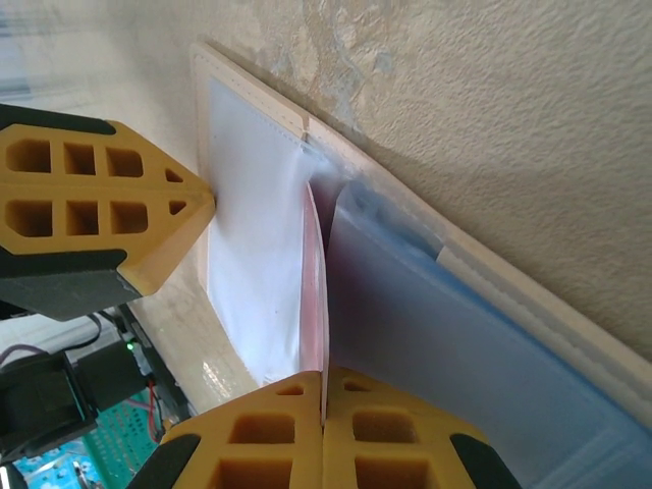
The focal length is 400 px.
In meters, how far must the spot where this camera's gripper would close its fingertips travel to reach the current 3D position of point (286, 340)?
0.049

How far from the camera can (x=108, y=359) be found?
0.418 metres

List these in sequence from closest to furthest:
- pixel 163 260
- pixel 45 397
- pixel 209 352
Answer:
pixel 163 260 → pixel 209 352 → pixel 45 397

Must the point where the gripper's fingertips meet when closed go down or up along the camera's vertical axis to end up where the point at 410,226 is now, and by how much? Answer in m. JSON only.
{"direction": "up", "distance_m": 0.037}

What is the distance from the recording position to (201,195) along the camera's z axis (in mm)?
133

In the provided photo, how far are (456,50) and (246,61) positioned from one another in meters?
0.064

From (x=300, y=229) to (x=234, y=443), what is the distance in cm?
5.9

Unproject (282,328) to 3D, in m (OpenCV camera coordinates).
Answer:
(-0.014, 0.030, 0.140)

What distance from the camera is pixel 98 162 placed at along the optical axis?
0.119 m

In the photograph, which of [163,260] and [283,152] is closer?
[283,152]

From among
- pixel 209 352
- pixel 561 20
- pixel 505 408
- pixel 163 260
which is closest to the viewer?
pixel 561 20

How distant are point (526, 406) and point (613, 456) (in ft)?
0.045

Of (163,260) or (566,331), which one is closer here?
(566,331)

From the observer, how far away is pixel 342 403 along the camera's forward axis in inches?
2.89

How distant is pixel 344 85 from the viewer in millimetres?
83

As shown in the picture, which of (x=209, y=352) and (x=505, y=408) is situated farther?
(x=209, y=352)

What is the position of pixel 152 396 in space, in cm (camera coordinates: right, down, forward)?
(-18.8, 17.0, 43.9)

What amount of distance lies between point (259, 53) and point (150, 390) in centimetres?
43.6

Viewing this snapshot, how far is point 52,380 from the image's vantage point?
378 mm

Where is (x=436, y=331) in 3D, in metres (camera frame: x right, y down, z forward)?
(0.024, 0.019, 0.084)

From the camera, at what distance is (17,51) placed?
450mm

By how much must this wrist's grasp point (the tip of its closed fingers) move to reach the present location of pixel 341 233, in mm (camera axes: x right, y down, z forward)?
(4, -36, 1)

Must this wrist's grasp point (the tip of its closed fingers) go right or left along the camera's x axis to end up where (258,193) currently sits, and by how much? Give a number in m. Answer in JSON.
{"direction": "left", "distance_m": 0.020}

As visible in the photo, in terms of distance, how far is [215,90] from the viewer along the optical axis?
123 millimetres

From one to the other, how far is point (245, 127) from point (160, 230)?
0.131 ft

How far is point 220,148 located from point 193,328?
0.161 meters

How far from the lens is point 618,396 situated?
6.0 cm
